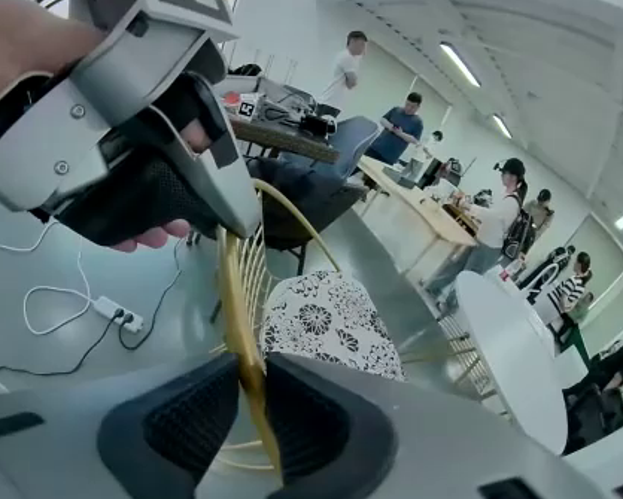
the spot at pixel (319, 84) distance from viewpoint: 3.6m
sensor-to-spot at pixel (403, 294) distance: 1.7m
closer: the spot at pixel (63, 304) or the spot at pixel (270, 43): the spot at pixel (63, 304)
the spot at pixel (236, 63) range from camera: 2.9m
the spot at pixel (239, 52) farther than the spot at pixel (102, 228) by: 2.7m
